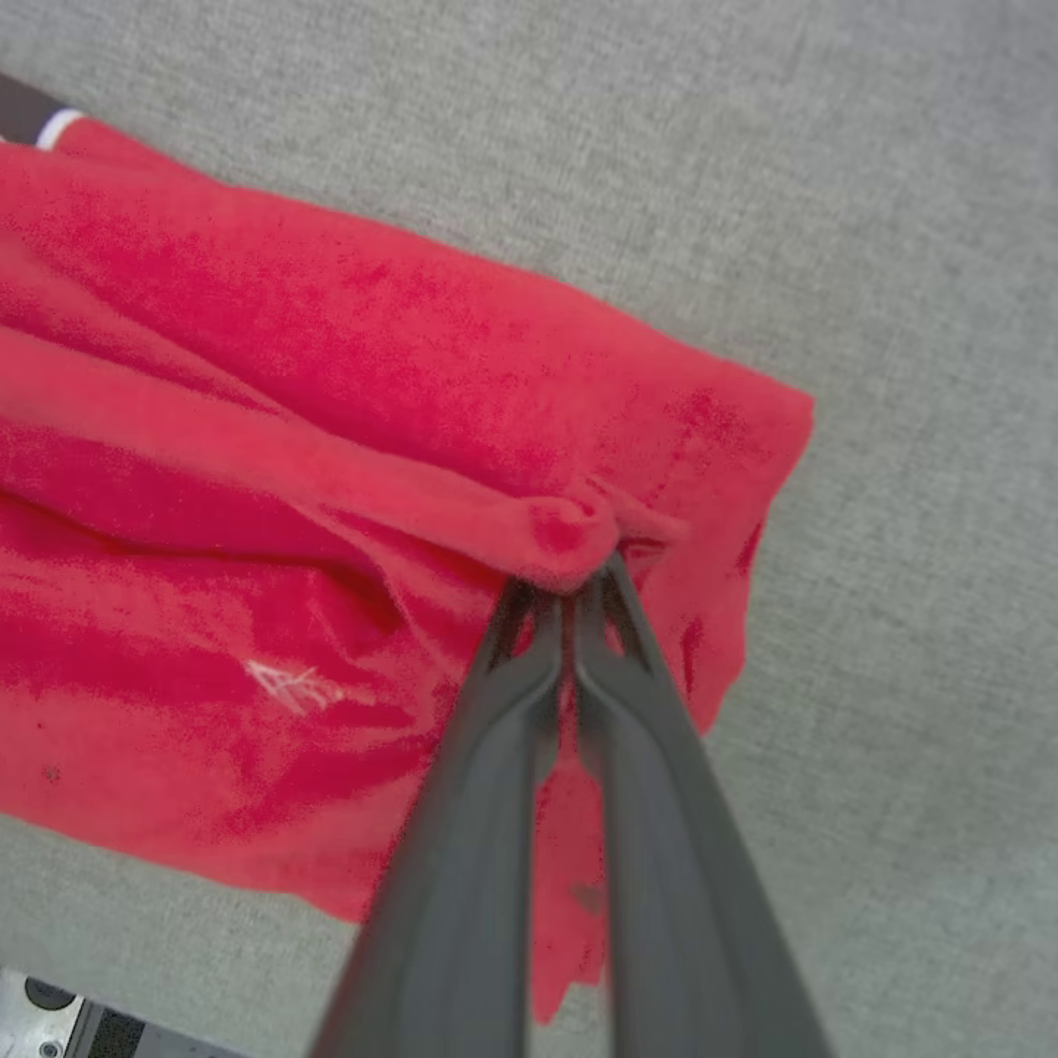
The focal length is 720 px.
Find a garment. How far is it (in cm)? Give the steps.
Position in the image: (110, 445)
Edge pixels: (2, 809), (238, 188)
Size in the image = sqrt((238 - 2)**2 + (809 - 188)**2) = 664 px
Real size ~ 13.1 cm
Distance = focal length * real size / size in the image = 720 * 13.1 / 664 = 14.2 cm
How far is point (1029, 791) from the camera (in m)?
0.156
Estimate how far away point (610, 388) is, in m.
0.130
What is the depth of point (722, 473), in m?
0.132
